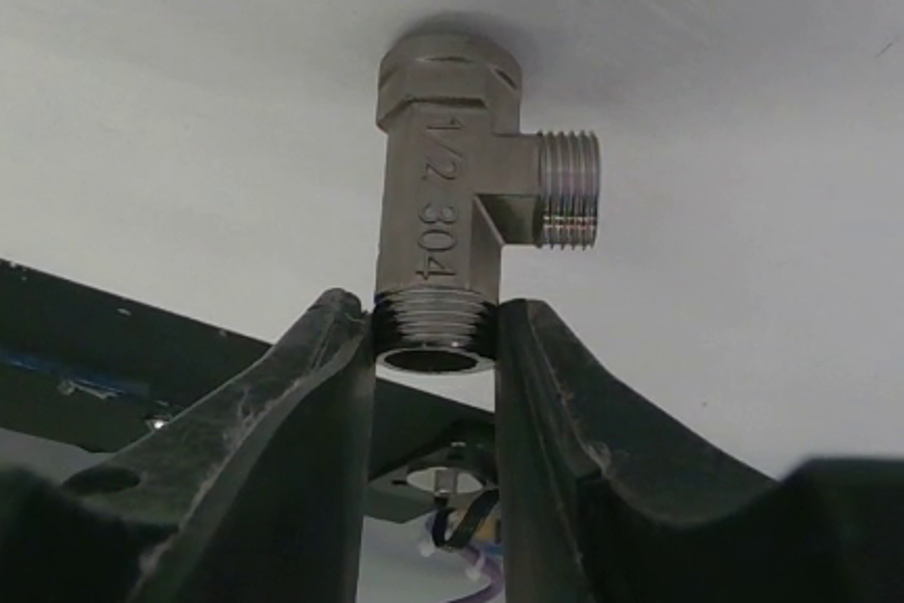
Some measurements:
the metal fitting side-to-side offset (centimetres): 0.9 right
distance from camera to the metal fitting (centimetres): 13.5
